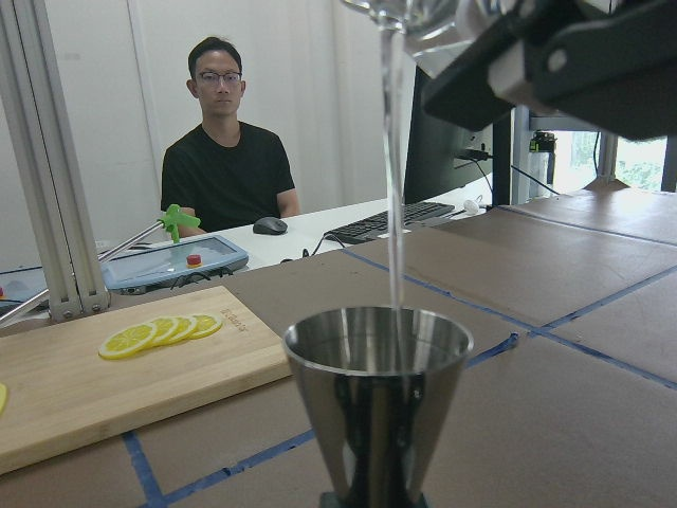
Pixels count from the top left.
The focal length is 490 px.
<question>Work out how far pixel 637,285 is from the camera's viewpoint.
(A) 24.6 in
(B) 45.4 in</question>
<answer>A</answer>
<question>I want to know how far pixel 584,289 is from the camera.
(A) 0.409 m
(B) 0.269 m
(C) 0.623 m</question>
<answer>C</answer>
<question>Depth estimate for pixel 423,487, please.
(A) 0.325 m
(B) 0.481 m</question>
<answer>A</answer>
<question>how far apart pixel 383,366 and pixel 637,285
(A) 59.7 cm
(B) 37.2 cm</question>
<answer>A</answer>
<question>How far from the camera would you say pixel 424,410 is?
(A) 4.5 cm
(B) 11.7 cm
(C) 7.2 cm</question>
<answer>B</answer>
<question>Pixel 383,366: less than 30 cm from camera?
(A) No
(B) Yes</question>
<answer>B</answer>
